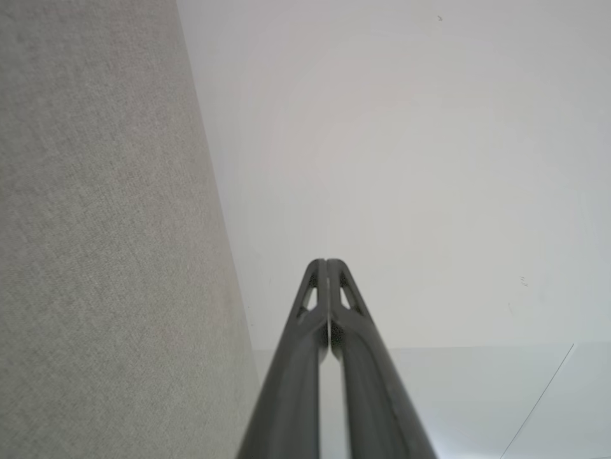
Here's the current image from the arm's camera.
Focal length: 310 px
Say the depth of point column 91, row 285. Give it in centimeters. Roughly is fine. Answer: It's about 19 cm away.
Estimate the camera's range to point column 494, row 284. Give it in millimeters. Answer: About 616 mm from the camera.
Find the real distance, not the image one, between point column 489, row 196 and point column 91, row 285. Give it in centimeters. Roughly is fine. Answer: It comes to 56 cm.
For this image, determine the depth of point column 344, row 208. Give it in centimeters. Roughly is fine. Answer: It's about 59 cm away.
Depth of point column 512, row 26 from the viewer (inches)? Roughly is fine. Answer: About 15 in.
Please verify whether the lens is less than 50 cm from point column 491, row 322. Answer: No
